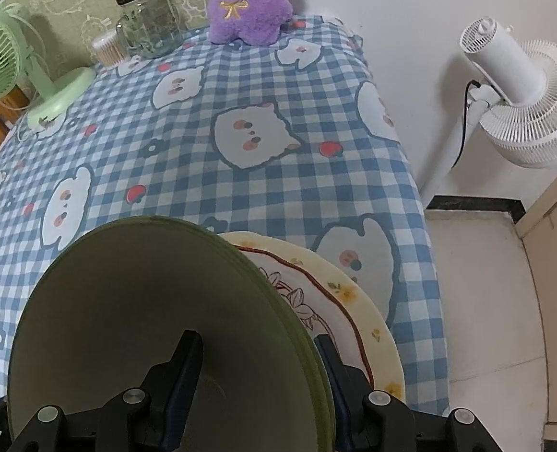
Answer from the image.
Point <329, 47> lies at roughly 37 cm from the camera.
Point <80, 383> lies at roughly 10 cm from the camera.
Looking through the camera, point <127, 410> is about 6 cm away.
Measured from the camera, the cream plate at <359, 321> is 15 cm away.
Between point <449, 289> and point <196, 29>, the one more in the foreground is point <196, 29>.
